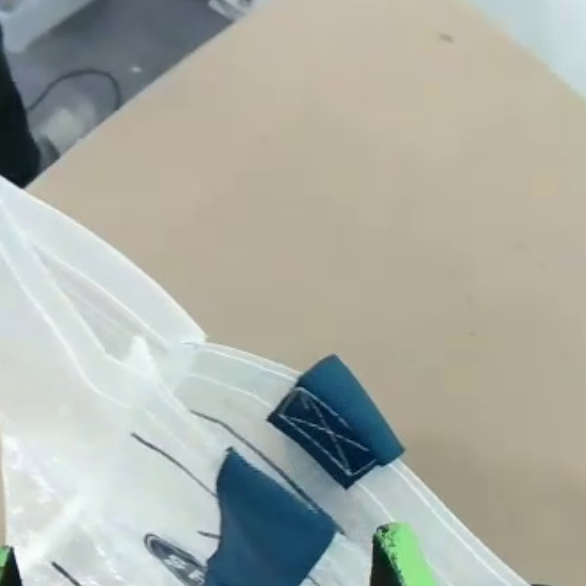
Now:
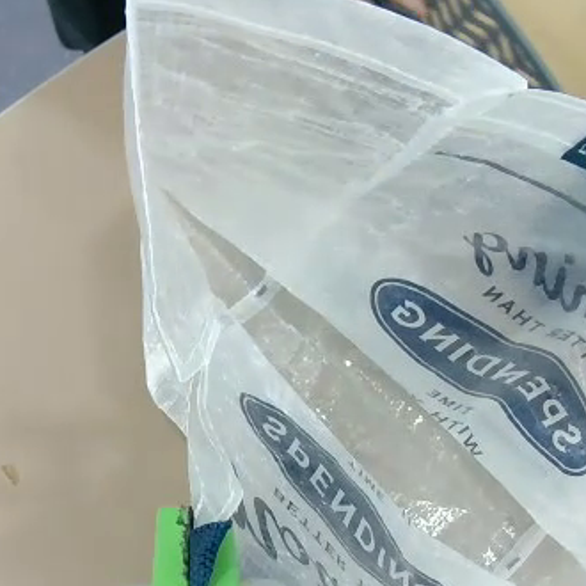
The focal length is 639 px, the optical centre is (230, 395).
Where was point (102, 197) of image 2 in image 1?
out of view
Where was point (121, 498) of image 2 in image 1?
out of view
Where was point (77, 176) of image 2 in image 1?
out of view
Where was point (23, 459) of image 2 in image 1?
out of view
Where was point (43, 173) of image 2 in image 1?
out of view
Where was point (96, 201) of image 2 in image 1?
out of view
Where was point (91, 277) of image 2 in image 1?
out of view
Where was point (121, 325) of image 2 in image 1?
out of view
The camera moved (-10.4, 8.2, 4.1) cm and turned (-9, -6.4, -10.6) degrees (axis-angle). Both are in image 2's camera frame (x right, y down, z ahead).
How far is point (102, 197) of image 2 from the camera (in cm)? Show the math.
In image 1: out of view, so can't triangulate
Depth by eye ≈ 36.8 cm
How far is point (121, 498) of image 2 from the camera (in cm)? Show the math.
In image 1: out of view, so can't triangulate
Depth by eye ≈ 36.2 cm
